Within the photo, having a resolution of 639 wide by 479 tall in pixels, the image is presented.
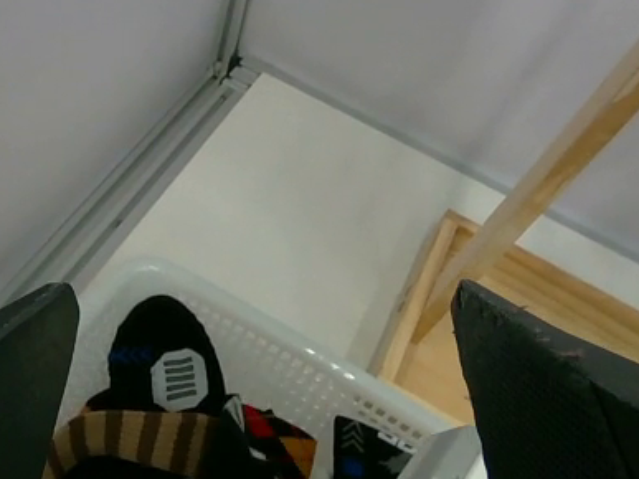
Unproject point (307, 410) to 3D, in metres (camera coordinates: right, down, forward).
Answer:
(-0.010, 0.135, 0.519)

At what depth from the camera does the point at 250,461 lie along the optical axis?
0.46m

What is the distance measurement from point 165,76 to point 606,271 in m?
0.56

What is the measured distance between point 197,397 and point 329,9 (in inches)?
19.32

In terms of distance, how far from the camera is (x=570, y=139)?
1.434 ft

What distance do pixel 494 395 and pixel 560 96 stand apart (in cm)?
67.9

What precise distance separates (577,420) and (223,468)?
0.40 m

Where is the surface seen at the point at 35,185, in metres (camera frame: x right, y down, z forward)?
(-0.259, -0.049, 0.564)

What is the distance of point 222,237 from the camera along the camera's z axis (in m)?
0.66

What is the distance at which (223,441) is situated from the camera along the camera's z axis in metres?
0.45

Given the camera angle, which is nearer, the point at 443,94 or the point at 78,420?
the point at 78,420

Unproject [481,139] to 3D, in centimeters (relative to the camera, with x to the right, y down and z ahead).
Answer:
(19.7, -12.3, 81.2)

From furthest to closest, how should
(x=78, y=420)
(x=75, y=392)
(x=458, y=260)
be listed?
(x=458, y=260)
(x=75, y=392)
(x=78, y=420)

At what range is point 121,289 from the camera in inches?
19.13

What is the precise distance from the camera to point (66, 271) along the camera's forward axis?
613 mm

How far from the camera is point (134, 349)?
504 millimetres

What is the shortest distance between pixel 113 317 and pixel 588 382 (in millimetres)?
450

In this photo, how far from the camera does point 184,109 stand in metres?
0.79

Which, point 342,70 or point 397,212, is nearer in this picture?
point 397,212

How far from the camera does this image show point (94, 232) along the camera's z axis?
0.64 m

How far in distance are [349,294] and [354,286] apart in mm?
12

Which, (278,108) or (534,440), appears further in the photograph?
(278,108)

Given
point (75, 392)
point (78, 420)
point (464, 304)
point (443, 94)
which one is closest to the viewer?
point (464, 304)
